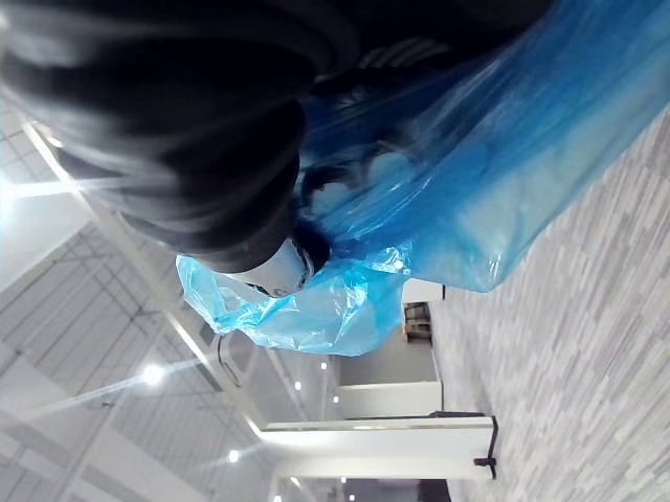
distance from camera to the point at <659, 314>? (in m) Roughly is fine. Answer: 0.95 meters
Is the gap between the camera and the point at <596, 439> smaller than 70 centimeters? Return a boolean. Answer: false
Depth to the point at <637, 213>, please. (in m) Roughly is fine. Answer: 0.99 meters
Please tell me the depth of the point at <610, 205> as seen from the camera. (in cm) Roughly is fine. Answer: 110 centimeters
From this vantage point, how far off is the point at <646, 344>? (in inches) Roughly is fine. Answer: 40 inches
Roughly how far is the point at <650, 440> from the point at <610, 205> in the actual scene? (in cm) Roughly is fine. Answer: 81 centimeters
